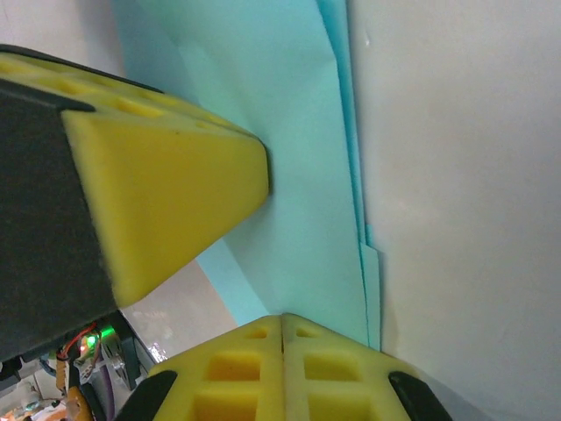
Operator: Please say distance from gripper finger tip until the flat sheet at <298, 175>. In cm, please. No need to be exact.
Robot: about 5 cm
